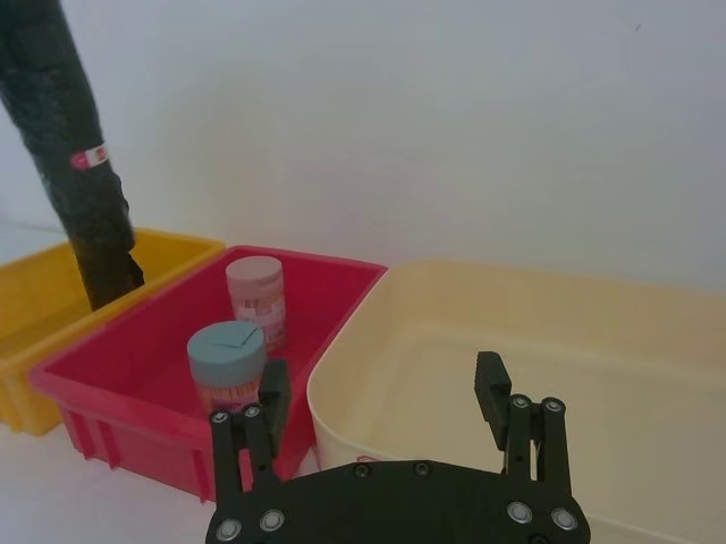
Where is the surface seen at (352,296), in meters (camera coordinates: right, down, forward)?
(-0.013, 0.024, 0.444)

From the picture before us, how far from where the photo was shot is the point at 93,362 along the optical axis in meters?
0.321

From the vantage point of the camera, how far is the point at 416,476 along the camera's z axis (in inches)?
4.35

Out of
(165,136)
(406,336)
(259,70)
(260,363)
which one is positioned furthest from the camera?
(165,136)

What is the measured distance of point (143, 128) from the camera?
58.2 centimetres

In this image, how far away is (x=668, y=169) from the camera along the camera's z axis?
1.263 ft

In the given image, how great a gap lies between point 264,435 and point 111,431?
0.196m

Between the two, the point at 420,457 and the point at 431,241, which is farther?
the point at 431,241

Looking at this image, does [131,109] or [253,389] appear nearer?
[253,389]

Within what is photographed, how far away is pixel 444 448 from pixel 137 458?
206mm

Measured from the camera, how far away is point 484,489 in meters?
0.106

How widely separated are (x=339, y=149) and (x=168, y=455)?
352 mm

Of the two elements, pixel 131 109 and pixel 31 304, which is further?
pixel 131 109

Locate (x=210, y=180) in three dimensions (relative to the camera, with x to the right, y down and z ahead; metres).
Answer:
(-0.201, -0.119, 0.580)

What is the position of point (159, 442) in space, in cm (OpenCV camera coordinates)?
(-12.2, 10.2, 26.3)

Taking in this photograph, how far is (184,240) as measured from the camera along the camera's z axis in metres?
0.492

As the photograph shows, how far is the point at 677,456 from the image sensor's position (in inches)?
12.19

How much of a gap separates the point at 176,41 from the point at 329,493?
1.803ft

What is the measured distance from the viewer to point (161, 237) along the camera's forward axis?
50.3 cm

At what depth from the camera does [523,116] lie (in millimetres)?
411

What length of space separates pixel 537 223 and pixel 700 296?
153 mm

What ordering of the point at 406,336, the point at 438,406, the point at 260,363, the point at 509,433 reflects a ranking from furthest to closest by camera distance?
the point at 406,336 > the point at 438,406 > the point at 260,363 > the point at 509,433

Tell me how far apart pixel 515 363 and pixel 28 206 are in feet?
2.561
